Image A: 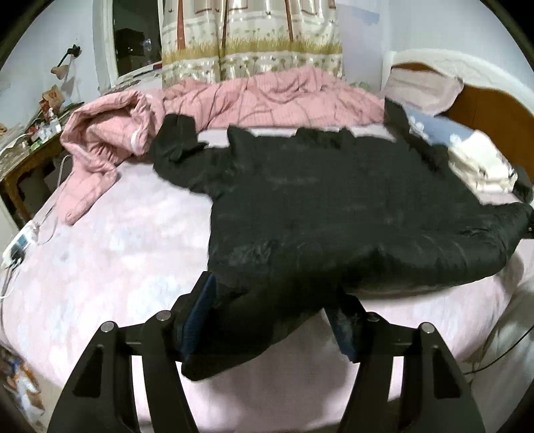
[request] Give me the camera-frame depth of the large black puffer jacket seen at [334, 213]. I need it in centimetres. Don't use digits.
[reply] Twenty-seven centimetres.
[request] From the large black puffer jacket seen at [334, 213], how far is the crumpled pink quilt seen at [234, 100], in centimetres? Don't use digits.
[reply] Sixty-two centimetres.
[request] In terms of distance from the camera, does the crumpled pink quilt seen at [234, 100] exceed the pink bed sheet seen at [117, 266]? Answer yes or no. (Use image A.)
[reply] Yes.
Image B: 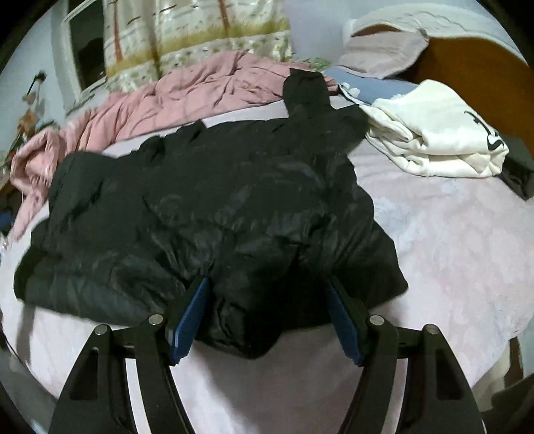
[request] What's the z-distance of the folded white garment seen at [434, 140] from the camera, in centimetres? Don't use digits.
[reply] Nineteen centimetres.
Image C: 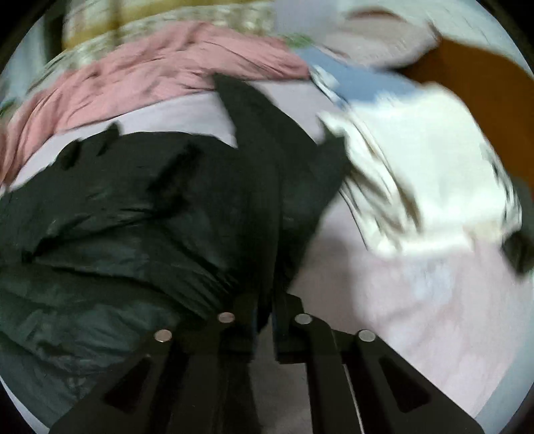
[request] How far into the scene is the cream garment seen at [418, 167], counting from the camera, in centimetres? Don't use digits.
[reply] Fourteen centimetres.
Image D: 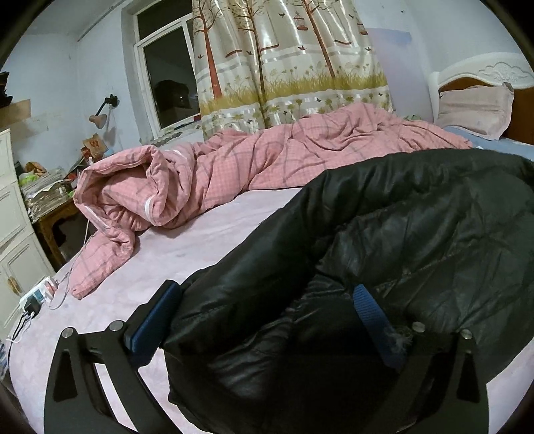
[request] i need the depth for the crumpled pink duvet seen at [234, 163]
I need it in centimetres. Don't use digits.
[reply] Fifty-seven centimetres.
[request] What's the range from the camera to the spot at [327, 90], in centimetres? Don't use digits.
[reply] Ninety-four centimetres.
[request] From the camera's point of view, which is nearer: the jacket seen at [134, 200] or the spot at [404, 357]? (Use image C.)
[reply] The spot at [404, 357].
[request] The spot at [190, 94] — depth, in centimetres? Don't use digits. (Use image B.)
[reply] Fifty-five centimetres.
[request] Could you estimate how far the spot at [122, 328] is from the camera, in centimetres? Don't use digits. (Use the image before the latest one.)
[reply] Ten centimetres.
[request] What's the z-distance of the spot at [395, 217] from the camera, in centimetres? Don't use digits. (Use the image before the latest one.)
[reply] Fifteen centimetres.
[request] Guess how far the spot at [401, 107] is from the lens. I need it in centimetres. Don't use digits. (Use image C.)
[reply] Twenty centimetres.
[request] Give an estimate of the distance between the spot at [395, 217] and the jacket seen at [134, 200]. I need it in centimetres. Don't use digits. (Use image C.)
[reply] Twenty-four centimetres.
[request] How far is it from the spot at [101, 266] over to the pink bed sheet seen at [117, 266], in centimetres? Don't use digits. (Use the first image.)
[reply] Four centimetres.
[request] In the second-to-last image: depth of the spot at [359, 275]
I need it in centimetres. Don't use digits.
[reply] Sixteen centimetres.
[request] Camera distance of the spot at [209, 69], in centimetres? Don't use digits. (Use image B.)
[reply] Sixty-three centimetres.
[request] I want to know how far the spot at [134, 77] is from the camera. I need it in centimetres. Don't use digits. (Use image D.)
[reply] One hundred ten centimetres.
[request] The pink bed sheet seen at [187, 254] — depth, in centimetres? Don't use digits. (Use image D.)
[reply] Thirty-six centimetres.
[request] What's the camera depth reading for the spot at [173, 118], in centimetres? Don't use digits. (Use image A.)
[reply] Fifty-three centimetres.
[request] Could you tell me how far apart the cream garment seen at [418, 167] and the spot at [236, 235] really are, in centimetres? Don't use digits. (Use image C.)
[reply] Seventeen centimetres.
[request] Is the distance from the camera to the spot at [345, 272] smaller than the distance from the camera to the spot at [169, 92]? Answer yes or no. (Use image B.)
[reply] Yes.
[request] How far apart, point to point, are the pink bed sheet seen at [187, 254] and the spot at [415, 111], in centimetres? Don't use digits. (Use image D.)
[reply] One hundred fifty-seven centimetres.
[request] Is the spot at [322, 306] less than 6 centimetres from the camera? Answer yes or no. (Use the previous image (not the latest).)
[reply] No.
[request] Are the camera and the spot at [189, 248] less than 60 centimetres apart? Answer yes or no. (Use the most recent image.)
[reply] Yes.
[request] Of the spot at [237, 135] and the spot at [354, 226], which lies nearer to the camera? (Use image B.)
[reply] The spot at [354, 226].
